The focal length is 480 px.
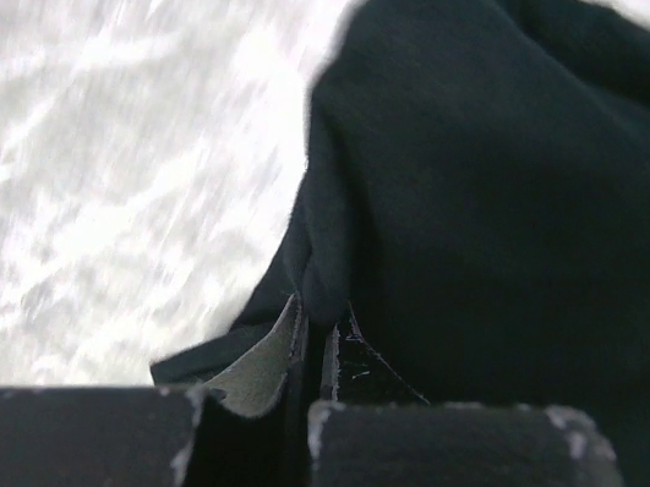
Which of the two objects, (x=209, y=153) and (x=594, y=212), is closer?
(x=594, y=212)

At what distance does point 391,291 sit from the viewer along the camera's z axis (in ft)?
0.500

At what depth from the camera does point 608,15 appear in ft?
0.373

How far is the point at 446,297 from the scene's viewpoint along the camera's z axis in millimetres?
150

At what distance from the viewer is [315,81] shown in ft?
0.467

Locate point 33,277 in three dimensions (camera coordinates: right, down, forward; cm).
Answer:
(-13.3, 1.5, 22.3)

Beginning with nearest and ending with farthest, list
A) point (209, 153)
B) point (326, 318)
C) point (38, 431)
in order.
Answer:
point (38, 431)
point (326, 318)
point (209, 153)

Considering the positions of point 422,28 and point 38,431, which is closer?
point 38,431

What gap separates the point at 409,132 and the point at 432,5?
1.33 inches

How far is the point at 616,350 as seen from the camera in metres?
0.137

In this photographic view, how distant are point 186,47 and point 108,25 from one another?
33 mm

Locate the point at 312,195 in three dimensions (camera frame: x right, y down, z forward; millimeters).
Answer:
(-3, -14, 138)

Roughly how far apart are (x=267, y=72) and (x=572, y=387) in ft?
0.451

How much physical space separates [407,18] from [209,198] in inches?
3.50

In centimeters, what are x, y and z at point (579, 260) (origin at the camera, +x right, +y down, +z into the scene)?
(7.3, 0.5, 13.4)

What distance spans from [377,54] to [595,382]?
118 millimetres

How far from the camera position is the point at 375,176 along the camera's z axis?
0.141 metres

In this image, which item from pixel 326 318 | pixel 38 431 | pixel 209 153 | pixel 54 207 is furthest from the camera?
pixel 54 207

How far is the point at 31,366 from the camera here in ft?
0.796

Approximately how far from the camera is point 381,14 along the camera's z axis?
0.436ft

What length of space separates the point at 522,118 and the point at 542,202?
0.96 inches

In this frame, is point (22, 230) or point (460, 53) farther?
point (22, 230)

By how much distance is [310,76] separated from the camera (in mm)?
147
